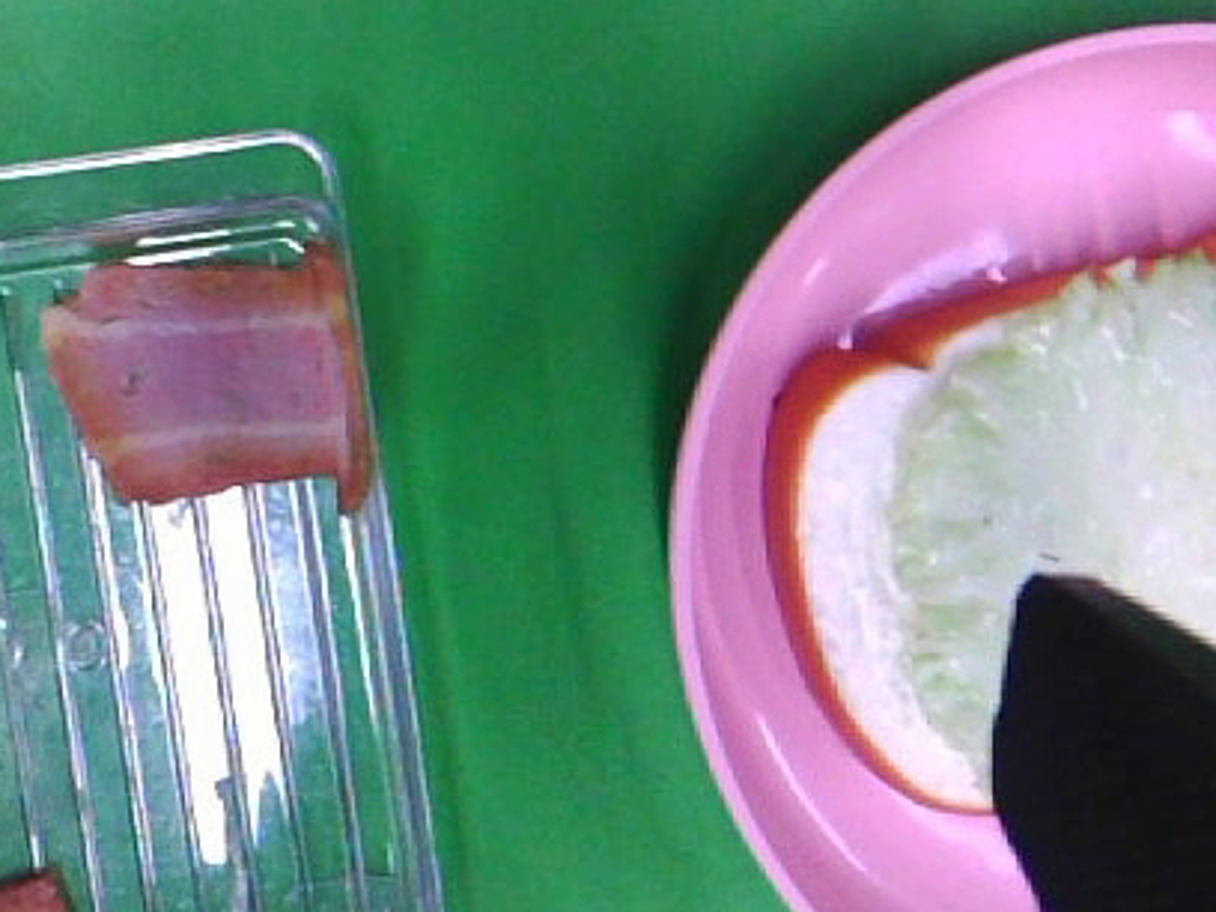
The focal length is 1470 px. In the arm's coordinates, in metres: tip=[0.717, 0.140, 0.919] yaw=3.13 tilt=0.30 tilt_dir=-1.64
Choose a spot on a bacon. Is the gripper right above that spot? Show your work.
Bacon: at (210, 377)
Going straight down, the gripper lands at: (374, 399)
Offset right in the picture ≈ -0.034 m
Offset up in the picture ≈ 0.004 m
Picture right, in the arm's axes = (cos(yaw), sin(yaw)) = (cos(3.13), sin(3.13)) = (-1.000, 0.012)
Picture up, in the arm's axes = (-sin(yaw), cos(yaw)) = (-0.012, -1.000)
Move = offset right · picture right + offset up · picture up = -0.034 · (-1.000, 0.012) + 0.004 · (-0.012, -1.000) = (0.034, -0.004) m
Goal = tip + move = (0.717, 0.140) + (0.034, -0.004) = (0.751, 0.136) m
Distance to move = √(0.034² + (-0.004)²) = 0.034 m
Lined up (within 0.02 m)? 0.034 ≥ 0.02, so no
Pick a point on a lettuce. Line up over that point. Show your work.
Lettuce: at (1128, 460)
Going straight down, the gripper lands at: (374, 399)
Offset right in the picture ≈ 0.145 m
Offset up in the picture ≈ -0.008 m
Picture right, in the arm's axes = (cos(yaw), sin(yaw)) = (cos(3.13), sin(3.13)) = (-1.000, 0.012)
Picture up, in the arm's axes = (-sin(yaw), cos(yaw)) = (-0.012, -1.000)
Move = offset right · picture right + offset up · picture up = 0.145 · (-1.000, 0.012) + (-0.008) · (-0.012, -1.000) = (-0.145, 0.010) m
Goal = tip + move = (0.717, 0.140) + (-0.145, 0.010) = (0.572, 0.150) m
Distance to move = √((-0.145)² + 0.010²) = 0.145 m
Already lined up (within 0.02 m)? 0.145 ≥ 0.02, so no
